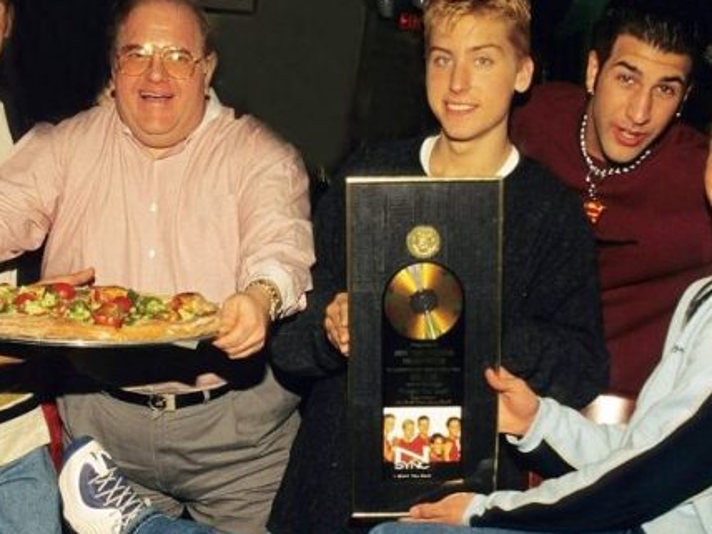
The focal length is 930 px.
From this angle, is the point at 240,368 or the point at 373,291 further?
the point at 240,368

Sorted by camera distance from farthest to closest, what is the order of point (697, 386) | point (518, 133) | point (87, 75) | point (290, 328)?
point (87, 75) → point (518, 133) → point (290, 328) → point (697, 386)

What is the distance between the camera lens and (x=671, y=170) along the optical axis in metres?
2.27

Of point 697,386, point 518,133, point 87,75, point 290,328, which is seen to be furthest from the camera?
point 87,75

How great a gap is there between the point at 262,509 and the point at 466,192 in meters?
1.02

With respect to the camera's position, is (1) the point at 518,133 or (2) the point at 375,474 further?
(1) the point at 518,133

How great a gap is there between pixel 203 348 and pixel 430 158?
0.71 m

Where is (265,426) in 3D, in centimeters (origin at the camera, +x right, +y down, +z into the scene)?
(-22, 39, 229)

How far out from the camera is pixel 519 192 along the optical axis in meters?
1.96

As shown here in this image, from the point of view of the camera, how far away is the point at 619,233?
2240mm

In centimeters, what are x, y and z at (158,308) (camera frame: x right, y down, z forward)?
(-42, 9, 198)

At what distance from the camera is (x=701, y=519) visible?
1.70 metres

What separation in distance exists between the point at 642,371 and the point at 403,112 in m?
6.86

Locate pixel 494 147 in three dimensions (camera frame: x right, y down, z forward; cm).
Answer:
(29, -25, 196)

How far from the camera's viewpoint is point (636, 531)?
178cm

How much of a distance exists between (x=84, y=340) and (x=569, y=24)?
6.74 m

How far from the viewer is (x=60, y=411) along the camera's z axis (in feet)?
7.67

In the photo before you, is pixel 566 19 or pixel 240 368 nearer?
pixel 240 368

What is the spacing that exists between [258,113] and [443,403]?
717cm

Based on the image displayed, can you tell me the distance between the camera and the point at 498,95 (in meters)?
1.91

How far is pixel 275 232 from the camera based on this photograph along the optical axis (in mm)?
2073

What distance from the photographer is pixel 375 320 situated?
5.86 feet

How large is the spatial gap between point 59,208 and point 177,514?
0.83 meters
